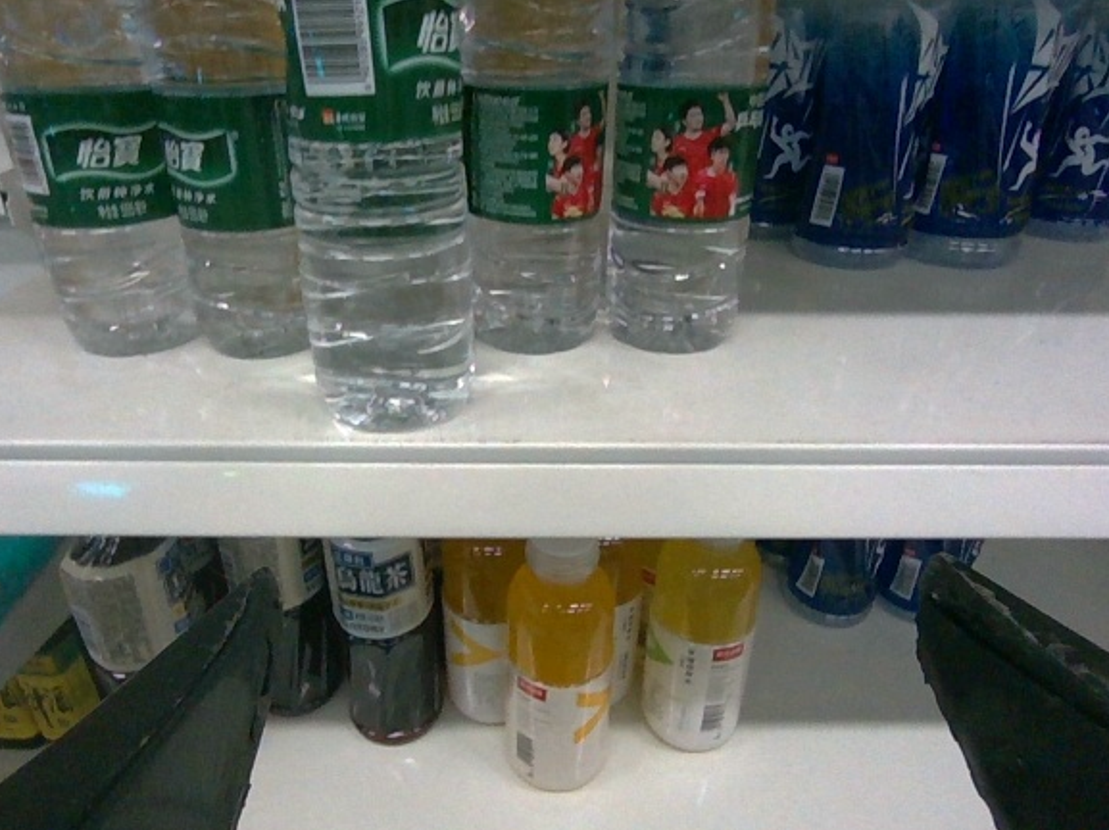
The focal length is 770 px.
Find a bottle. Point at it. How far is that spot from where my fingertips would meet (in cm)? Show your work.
Where the fingertips would meet: at (591, 588), depth ≈ 10.1 cm
Bottle: at (58, 8), depth ≈ 29.2 cm
Ahead = object depth − fingertip depth = 29.2 − 10.1 = 19.1 cm
Right of the fingertips ≈ -18.8 cm
Down from the fingertips ≈ -18.0 cm
Total distance = √(ahead² + right² + down²) = √(19.1² + (-18.8)² + (-18.0)²) = 32.3 cm
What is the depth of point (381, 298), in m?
0.271
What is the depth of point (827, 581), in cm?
60.2
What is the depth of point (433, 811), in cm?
47.8
